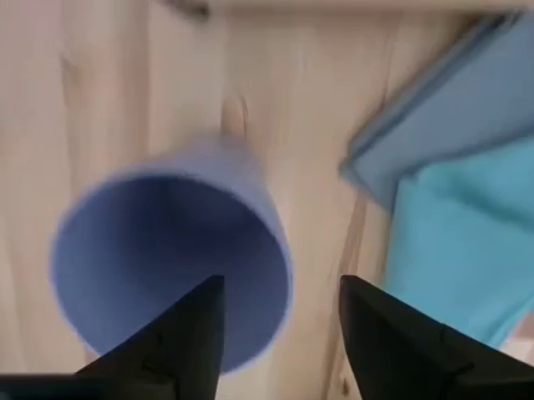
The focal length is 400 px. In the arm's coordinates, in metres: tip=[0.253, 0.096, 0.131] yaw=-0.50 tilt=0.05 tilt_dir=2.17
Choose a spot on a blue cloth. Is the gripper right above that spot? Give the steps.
Blue cloth: pixel (499, 233)
Spot straight below the gripper: (285, 259)
Error right in the image ≈ 0.123 m
Error up in the image ≈ -0.025 m (as if seen from straight overhead; perspective puts the point's pixel above the landing spot)
Image right, in the arm's axes = (cos(yaw), sin(yaw)) = (cos(-0.50), sin(-0.50)) = (0.878, -0.479)
Image up, in the arm's axes = (-sin(yaw), cos(yaw)) = (0.479, 0.878)
Move = error right · image right + error up · image up = 0.123 · (0.878, -0.479) + (-0.025) · (0.479, 0.878) = (0.096, -0.081) m
Target = tip + move = (0.253, 0.096) + (0.096, -0.081) = (0.349, 0.015) m
Length of the move = √(0.096² + (-0.081)²) = 0.126 m
Lined up (within 0.02 m)? 0.126 ≥ 0.02, so no
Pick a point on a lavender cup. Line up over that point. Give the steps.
Lavender cup: pixel (170, 266)
Spot straight below the gripper: (285, 259)
Error right in the image ≈ -0.056 m
Error up in the image ≈ -0.037 m
Image right, in the arm's axes = (cos(yaw), sin(yaw)) = (cos(-0.50), sin(-0.50)) = (0.878, -0.479)
Image up, in the arm's axes = (-sin(yaw), cos(yaw)) = (0.479, 0.878)
Move = error right · image right + error up · image up = -0.056 · (0.878, -0.479) + (-0.037) · (0.479, 0.878) = (-0.067, -0.006) m
Target = tip + move = (0.253, 0.096) + (-0.067, -0.006) = (0.186, 0.090) m
Length of the move = √((-0.067)² + (-0.006)²) = 0.067 m
Already lined up (within 0.02 m)? 0.067 ≥ 0.02, so no
